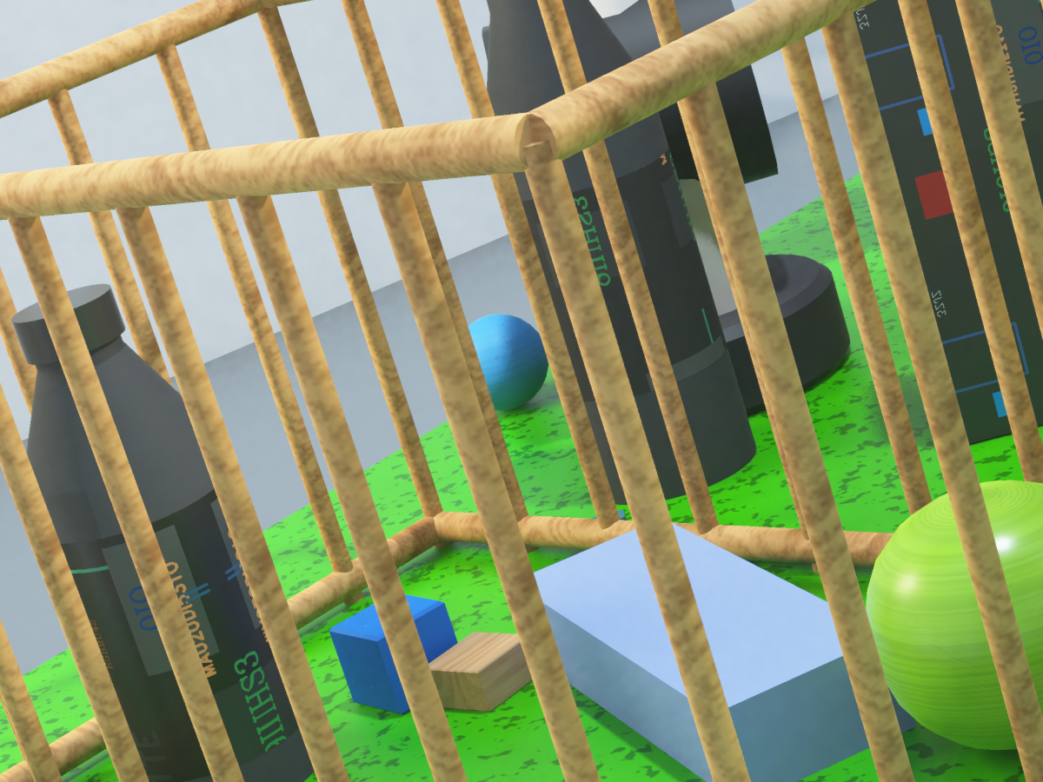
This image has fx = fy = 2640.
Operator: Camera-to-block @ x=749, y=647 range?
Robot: It's about 70.8 centimetres away.
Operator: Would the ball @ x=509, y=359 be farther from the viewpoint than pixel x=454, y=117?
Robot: no
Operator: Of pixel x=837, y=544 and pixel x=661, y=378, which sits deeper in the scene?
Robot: Pixel x=661, y=378 is the farther one.
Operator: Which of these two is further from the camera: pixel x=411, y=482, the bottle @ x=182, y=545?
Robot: Pixel x=411, y=482 sits farther back.
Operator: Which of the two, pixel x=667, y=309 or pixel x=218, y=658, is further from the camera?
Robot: It would be pixel x=667, y=309.
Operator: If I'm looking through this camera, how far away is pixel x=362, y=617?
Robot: 82.3 centimetres from the camera.
